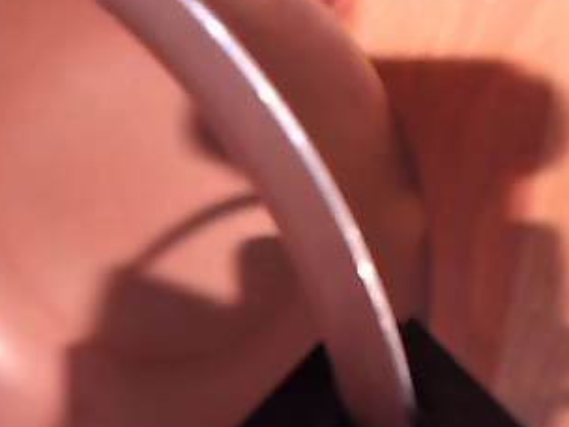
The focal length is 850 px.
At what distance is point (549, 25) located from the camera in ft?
0.722

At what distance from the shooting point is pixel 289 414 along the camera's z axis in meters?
0.102

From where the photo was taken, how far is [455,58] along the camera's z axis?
0.228 metres

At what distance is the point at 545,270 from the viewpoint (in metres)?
0.243

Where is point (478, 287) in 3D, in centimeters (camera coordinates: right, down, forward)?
(5.7, 2.2, 24.9)

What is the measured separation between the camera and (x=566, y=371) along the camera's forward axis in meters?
0.253

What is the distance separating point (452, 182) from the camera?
0.240 m

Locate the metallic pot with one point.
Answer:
(19, 229)

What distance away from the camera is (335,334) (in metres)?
0.102

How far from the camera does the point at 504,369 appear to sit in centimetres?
25.7
